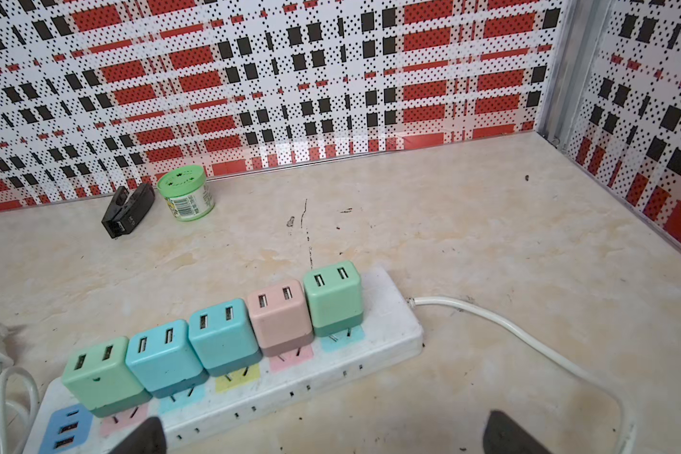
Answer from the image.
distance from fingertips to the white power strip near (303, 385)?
5.8 in

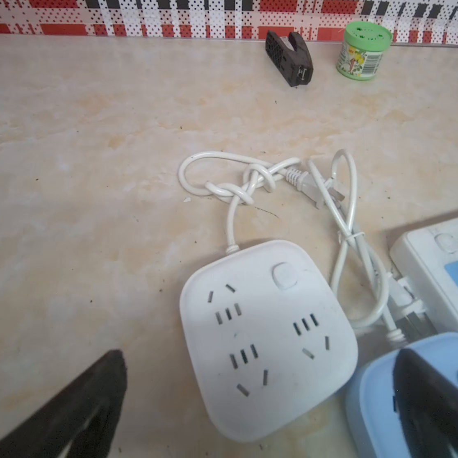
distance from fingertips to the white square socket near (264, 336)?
3.0 in

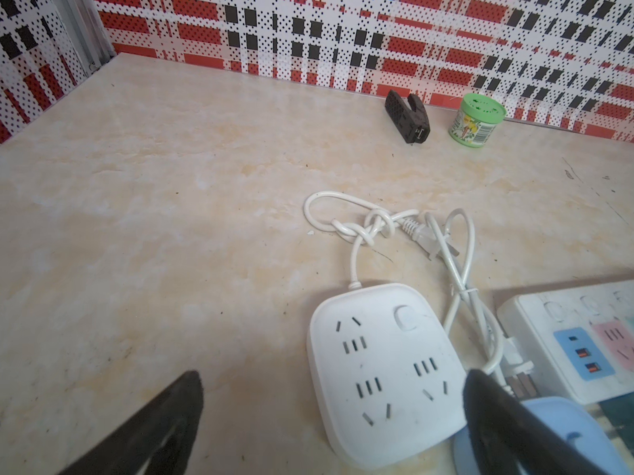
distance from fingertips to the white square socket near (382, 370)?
3.6 in

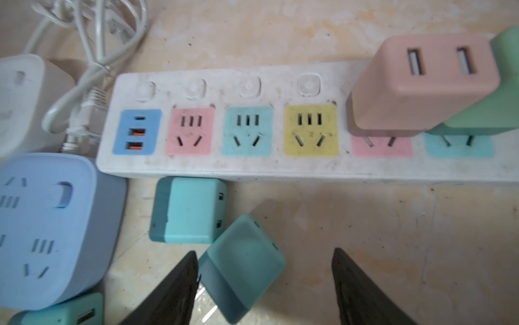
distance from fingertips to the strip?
2.0 in

